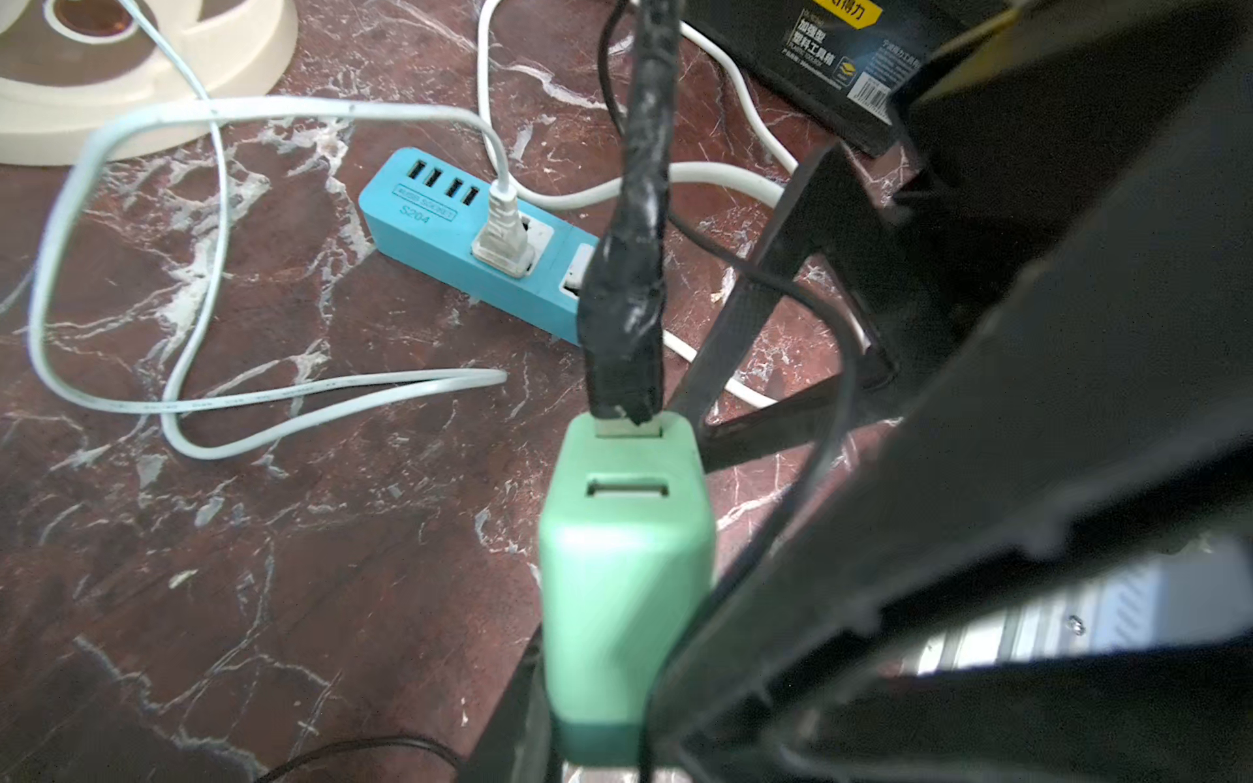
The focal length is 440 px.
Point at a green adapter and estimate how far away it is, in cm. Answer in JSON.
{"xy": [628, 536], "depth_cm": 5.7}
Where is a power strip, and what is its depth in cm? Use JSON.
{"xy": [424, 202], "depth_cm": 23.3}
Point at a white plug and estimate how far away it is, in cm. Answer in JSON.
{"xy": [502, 248], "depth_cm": 21.9}
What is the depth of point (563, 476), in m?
0.07
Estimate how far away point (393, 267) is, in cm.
25.0
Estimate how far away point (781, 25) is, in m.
0.34
